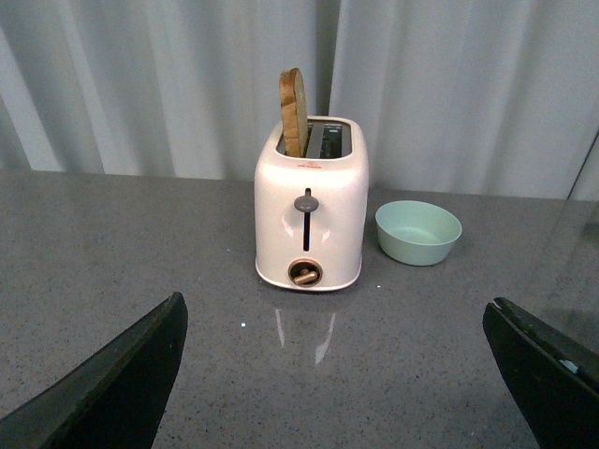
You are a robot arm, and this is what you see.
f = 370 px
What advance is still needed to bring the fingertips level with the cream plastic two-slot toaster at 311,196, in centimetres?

25.8

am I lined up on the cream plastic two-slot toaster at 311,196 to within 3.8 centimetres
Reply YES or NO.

NO

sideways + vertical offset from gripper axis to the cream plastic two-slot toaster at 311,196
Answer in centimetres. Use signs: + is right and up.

(0.3, -8.7)

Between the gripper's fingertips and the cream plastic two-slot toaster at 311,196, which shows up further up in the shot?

the cream plastic two-slot toaster at 311,196

